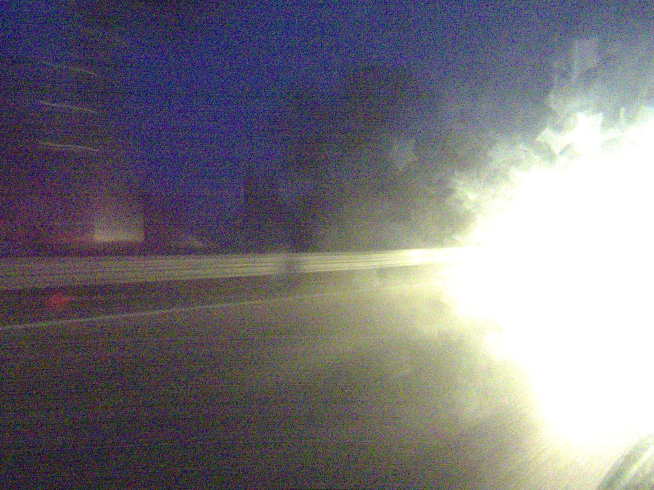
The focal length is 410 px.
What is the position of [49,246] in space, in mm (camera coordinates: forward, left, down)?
(13052, 9000, 58)

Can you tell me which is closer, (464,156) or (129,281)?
(129,281)

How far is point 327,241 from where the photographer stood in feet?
110

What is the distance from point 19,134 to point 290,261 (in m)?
13.2

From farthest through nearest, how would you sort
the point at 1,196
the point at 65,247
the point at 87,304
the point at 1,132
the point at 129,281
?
the point at 1,196
the point at 1,132
the point at 65,247
the point at 129,281
the point at 87,304

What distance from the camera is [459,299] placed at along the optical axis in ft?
35.3

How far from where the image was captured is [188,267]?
12.4m

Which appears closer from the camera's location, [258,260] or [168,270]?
[168,270]

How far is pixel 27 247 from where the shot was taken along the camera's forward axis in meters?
9.85

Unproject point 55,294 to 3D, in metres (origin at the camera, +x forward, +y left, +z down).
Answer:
(10.73, 7.22, 1.26)

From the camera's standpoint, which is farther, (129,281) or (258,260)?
(258,260)

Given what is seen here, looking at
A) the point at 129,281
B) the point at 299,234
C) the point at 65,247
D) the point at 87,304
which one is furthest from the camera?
the point at 299,234

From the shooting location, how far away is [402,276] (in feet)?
59.7

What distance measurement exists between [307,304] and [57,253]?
301 inches

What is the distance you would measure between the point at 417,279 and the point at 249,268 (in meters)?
6.73

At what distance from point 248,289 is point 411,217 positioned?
2090cm

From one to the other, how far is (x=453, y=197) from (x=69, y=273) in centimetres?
2622

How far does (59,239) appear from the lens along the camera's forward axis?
11.9 m

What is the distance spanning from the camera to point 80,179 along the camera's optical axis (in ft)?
39.9

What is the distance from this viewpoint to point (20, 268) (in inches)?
383

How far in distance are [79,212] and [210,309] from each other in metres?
6.23

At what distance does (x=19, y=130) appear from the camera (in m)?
18.4

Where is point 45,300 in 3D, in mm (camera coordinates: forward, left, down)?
(10021, 6989, 1335)
